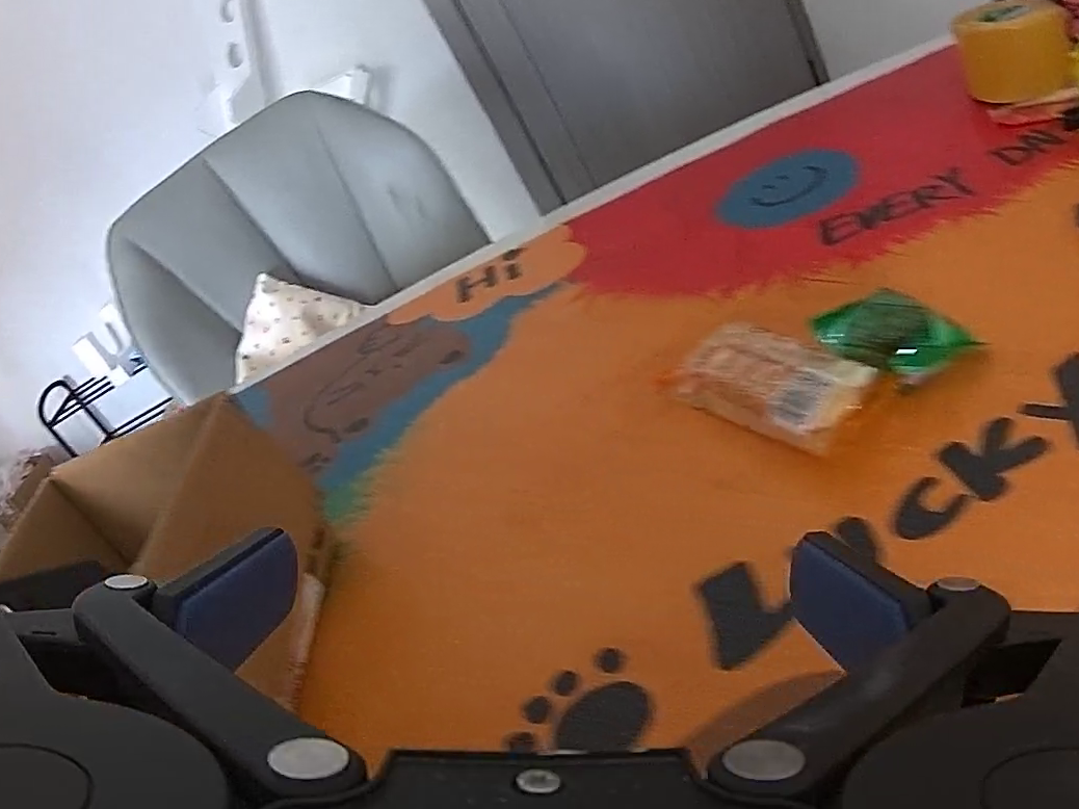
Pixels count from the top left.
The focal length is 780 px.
Operator: Does a 8 cm opening suffice to grasp the cracker pack across its width? Answer yes or no.
Robot: yes
Operator: Report the depth value at the cracker pack. In cm, please. Tell me briefly.
Robot: 29.1 cm or so.
Operator: Now find how far the cracker pack seen at (x=772, y=383) is from the box seen at (x=185, y=507). In cm, please. Tell me briefly.
Robot: Around 23.6 cm.
